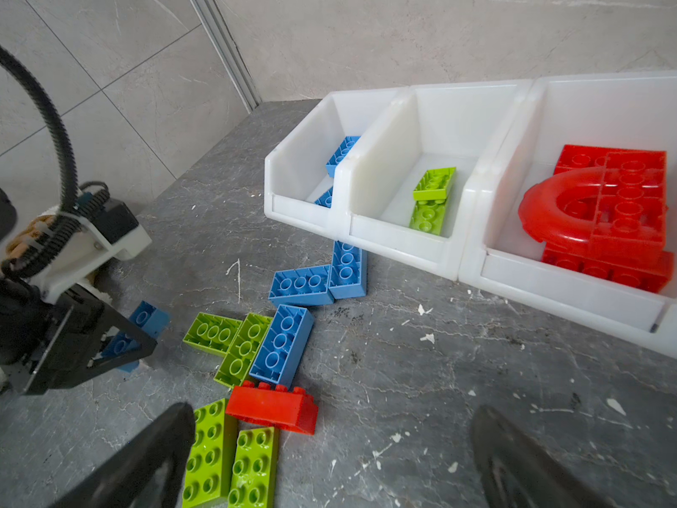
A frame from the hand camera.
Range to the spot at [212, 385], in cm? 27.3 cm.
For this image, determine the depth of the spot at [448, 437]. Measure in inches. 7.4 in or so.
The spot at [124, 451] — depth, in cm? Estimated at 6.3 cm.
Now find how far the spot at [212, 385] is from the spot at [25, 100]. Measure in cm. The distance is about 58.5 cm.
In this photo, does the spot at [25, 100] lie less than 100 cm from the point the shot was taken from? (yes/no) yes
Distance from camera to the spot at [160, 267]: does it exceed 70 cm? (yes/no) no
